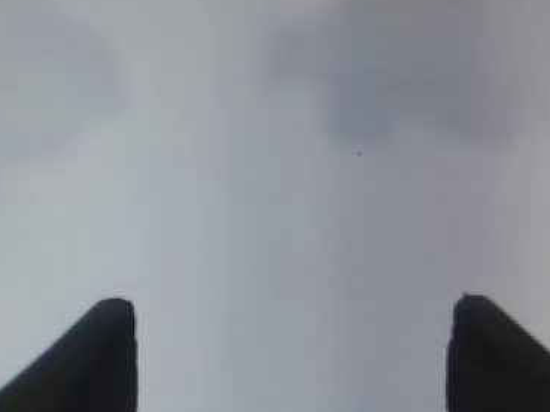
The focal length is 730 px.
Query: How far are pixel (488, 8) and pixel (294, 306) from each other? [inches] No need to be exact.
Result: roughly 5 in
Query: In this picture, how far from the camera is pixel (248, 51)? [inches] No need to be exact.
Result: roughly 10 in
Query: Quick one: depth of pixel (140, 336)? [inches] No need to be exact.
Result: roughly 11 in
